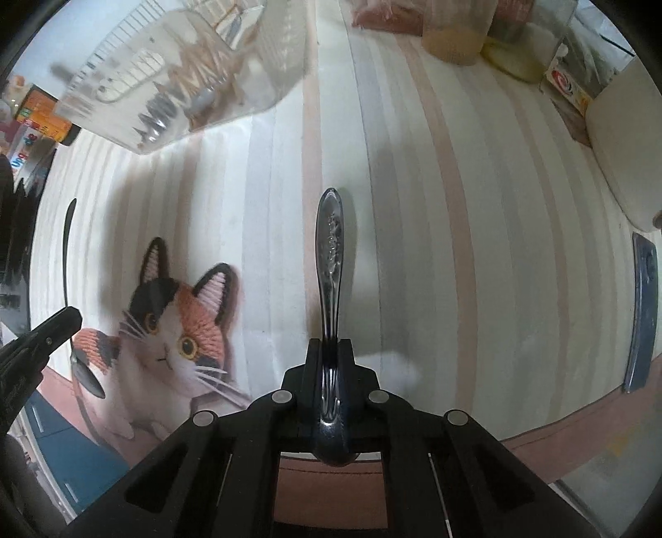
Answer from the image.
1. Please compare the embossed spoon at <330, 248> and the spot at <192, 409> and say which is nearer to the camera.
the embossed spoon at <330, 248>
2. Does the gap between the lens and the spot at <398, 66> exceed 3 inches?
yes
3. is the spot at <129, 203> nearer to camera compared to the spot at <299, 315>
no
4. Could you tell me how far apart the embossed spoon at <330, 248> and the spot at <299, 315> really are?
about 1.7 inches
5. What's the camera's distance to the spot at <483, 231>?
about 5.2 inches
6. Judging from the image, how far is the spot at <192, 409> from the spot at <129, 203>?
about 7.2 inches
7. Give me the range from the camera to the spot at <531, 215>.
about 5.1 inches
